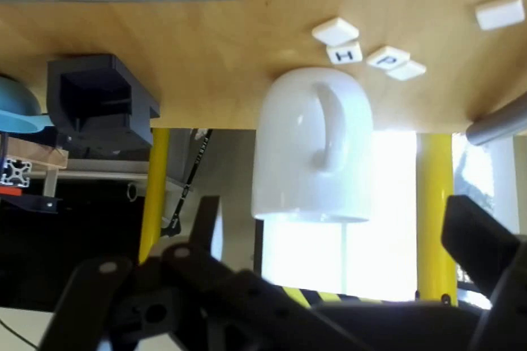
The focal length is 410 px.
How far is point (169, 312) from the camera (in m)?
0.115
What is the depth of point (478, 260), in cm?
13.5
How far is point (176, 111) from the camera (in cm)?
37.7
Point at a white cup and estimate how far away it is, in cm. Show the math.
Pixel: (312, 161)
Opposite edges: (310, 221), (315, 68)
Apparent size = √((315 - 310)² + (221 - 68)²) = 153 px
True size ≈ 9.9 cm
Distance from the camera = focal length · true size / apparent size = 410 · 9.9 / 153 = 26.5 cm
